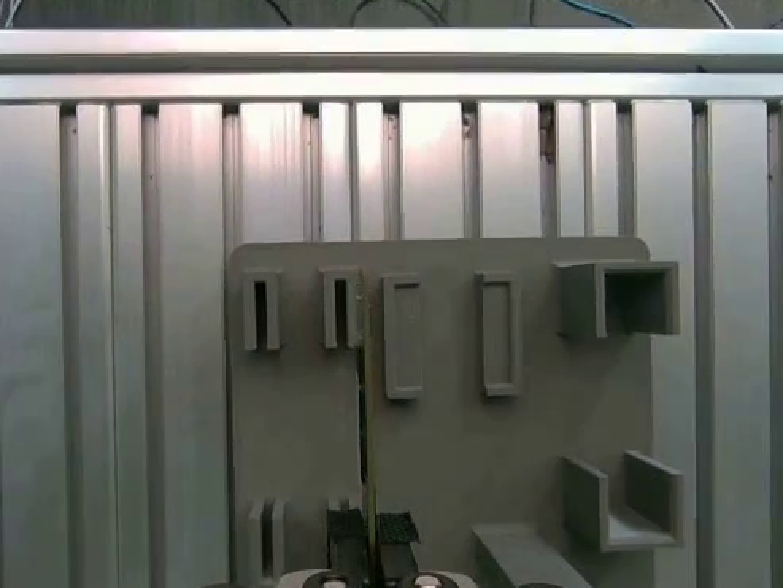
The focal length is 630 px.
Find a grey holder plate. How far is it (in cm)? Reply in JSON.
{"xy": [458, 448], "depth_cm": 30.6}
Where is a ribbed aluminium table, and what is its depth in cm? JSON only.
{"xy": [30, 353], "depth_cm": 30.6}
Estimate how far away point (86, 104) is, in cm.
30.9
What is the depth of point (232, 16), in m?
1.127
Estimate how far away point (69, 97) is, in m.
0.306
